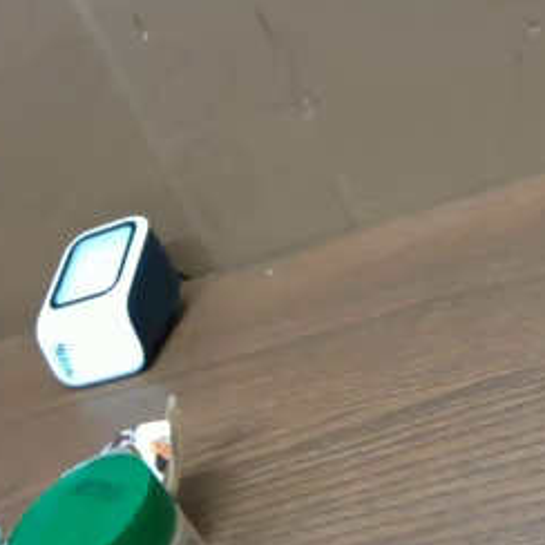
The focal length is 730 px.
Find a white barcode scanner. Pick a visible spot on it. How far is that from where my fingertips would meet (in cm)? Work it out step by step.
Where the fingertips would meet: at (353, 535), depth ≈ 9.5 cm
White barcode scanner: at (110, 304), depth ≈ 56.0 cm
Ahead = object depth - fingertip depth = 56.0 - 9.5 = 46.5 cm
Right of the fingertips ≈ -18.9 cm
Down from the fingertips ≈ -0.7 cm
Distance = √(ahead² + right² + down²) = √(46.5² + (-18.9)² + (-0.7)²) = 50.2 cm
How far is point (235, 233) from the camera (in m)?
0.681
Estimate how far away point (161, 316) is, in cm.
61.5
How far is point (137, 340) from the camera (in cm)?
56.1
